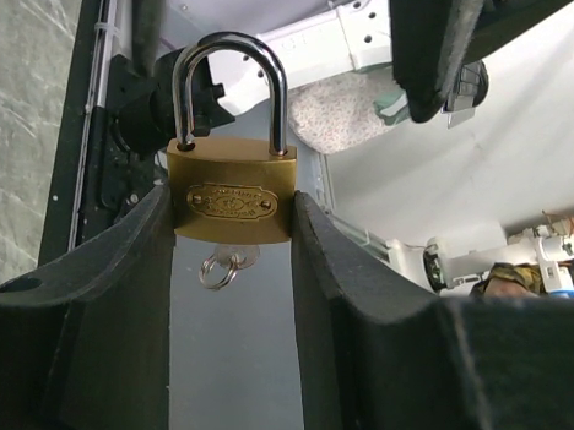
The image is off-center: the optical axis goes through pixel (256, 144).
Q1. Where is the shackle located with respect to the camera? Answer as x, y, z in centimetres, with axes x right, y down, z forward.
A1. -0.2, -2.6, 12.8

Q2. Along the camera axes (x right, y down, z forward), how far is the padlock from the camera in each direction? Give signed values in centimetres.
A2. -0.8, 1.1, 13.6

